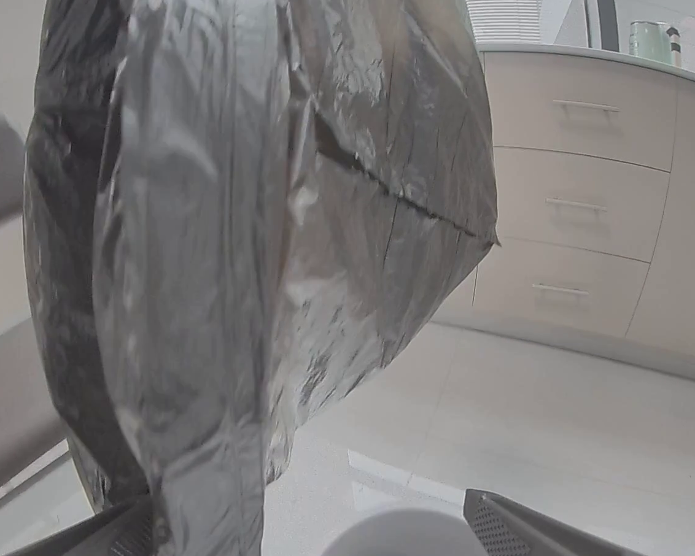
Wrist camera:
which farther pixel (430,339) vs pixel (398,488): Pixel (430,339)
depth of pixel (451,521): 269 mm
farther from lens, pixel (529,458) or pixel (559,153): Pixel (559,153)
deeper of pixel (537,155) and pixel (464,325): Pixel (464,325)
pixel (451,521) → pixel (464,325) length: 789 mm
